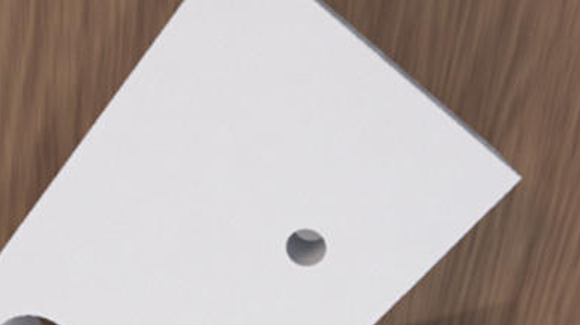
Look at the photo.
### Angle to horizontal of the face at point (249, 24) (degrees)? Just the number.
0

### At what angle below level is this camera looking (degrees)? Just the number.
73

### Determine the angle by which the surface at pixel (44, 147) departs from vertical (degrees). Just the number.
90

